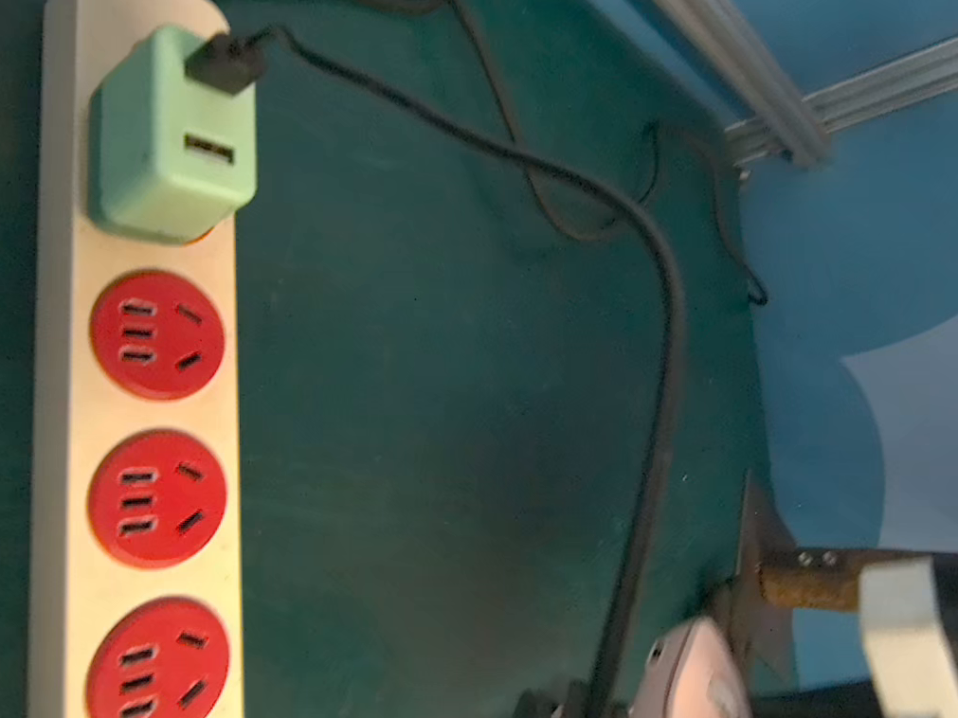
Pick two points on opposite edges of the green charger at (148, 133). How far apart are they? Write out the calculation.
Actual span: about 4.3 cm
Edges: (91, 132), (254, 136)
Apparent span = sqrt((254 - 91)^2 + (136 - 132)^2) = 163 px
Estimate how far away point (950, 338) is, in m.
0.635
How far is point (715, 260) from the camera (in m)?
0.641
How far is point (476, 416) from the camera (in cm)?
33.0
